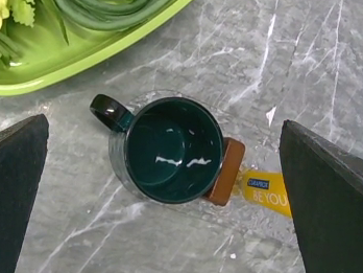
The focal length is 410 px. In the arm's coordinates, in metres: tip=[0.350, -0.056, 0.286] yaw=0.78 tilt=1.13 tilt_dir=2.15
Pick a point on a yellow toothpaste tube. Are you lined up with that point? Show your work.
Yellow toothpaste tube: at (269, 191)
Going straight down, the gripper lands at: (66, 149)
Offset right in the picture ~ 0.153 m
Offset up in the picture ~ -0.035 m
Picture right, in the arm's axes = (cos(yaw), sin(yaw)) = (cos(0.78), sin(0.78)) = (0.711, 0.703)
Picture up, in the arm's axes = (-sin(yaw), cos(yaw)) = (-0.703, 0.711)
Move = offset right * picture right + offset up * picture up = 0.153 * (0.711, 0.703) + (-0.035) * (-0.703, 0.711) = (0.133, 0.083) m
New position = tip + move = (0.350, -0.056) + (0.133, 0.083) = (0.483, 0.027) m
Distance to move = sqrt(0.133**2 + 0.083**2) = 0.157 m
Lined up (within 0.02 m)? 0.157 >= 0.02, so no
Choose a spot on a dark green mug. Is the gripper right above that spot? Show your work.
Dark green mug: at (165, 162)
Going straight down, the gripper lands at: (66, 149)
Offset right in the picture ~ 0.098 m
Offset up in the picture ~ -0.010 m
Picture right, in the arm's axes = (cos(yaw), sin(yaw)) = (cos(0.78), sin(0.78)) = (0.711, 0.703)
Picture up, in the arm's axes = (-sin(yaw), cos(yaw)) = (-0.703, 0.711)
Move = offset right * picture right + offset up * picture up = 0.098 * (0.711, 0.703) + (-0.010) * (-0.703, 0.711) = (0.077, 0.062) m
New position = tip + move = (0.350, -0.056) + (0.077, 0.062) = (0.427, 0.006) m
Distance to move = sqrt(0.077**2 + 0.062**2) = 0.099 m
Lined up (within 0.02 m)? 0.099 >= 0.02, so no
